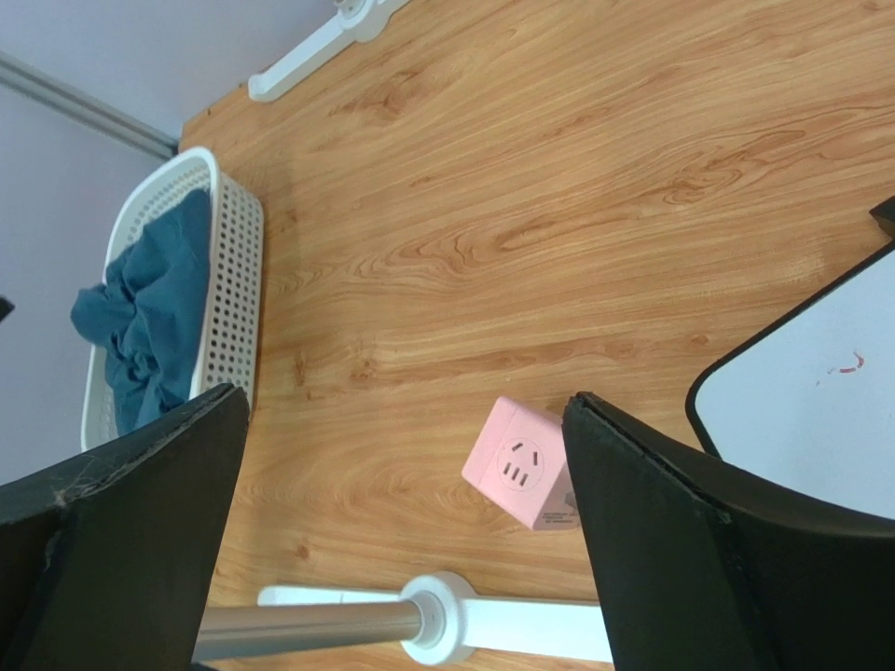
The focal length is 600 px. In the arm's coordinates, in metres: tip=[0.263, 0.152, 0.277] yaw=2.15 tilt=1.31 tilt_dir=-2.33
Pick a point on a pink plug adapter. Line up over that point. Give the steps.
Pink plug adapter: pixel (515, 469)
Going straight down, the gripper lands at: (701, 482)
Offset right in the image ≈ -0.086 m
Offset up in the image ≈ 0.010 m
Image right, in the arm's axes = (cos(yaw), sin(yaw)) = (cos(2.15), sin(2.15)) = (-0.547, 0.837)
Image up, in the arm's axes = (-sin(yaw), cos(yaw)) = (-0.837, -0.547)
Move = offset right × image right + offset up × image up = -0.086 × (-0.547, 0.837) + 0.010 × (-0.837, -0.547) = (0.039, -0.077) m
Target = tip + move = (0.263, 0.152) + (0.039, -0.077) = (0.302, 0.075) m
Length of the move = √(0.039² + (-0.077)²) = 0.086 m
Lined up before moving (within 0.02 m)? 0.086 ≥ 0.02, so no
